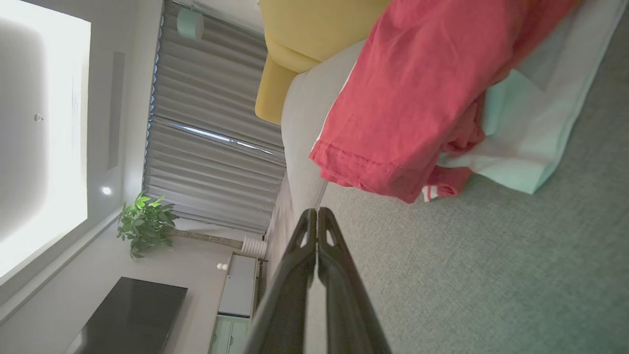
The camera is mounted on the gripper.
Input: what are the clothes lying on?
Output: a grey fabric sofa
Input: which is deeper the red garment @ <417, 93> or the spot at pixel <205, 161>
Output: The spot at pixel <205, 161>.
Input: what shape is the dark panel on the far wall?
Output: it's a flat rectangle.
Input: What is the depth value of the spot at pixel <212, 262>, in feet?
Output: I'd estimate 11 feet.
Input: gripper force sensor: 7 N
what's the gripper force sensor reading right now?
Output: it's reading 7 N.
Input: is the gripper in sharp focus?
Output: no, the gripper looks blurry up close.
